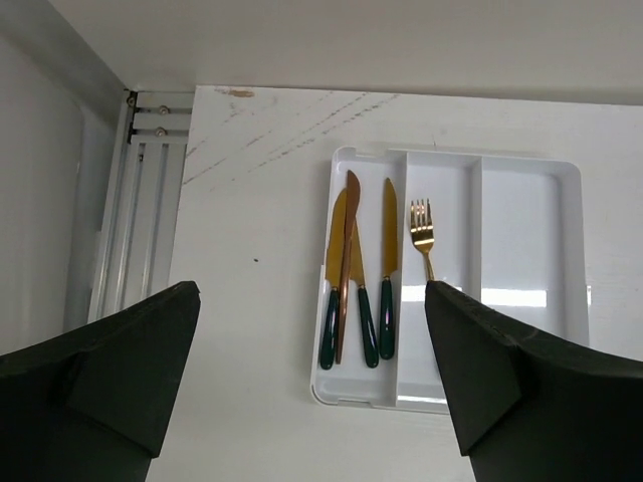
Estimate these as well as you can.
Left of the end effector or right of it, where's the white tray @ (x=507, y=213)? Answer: right
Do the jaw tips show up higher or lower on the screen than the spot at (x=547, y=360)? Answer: higher
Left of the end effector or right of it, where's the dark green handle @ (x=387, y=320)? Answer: right
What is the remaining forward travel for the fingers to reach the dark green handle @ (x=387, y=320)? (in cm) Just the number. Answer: 11.7
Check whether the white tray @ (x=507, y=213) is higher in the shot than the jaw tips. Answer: yes
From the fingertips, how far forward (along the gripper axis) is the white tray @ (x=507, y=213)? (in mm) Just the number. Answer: 223
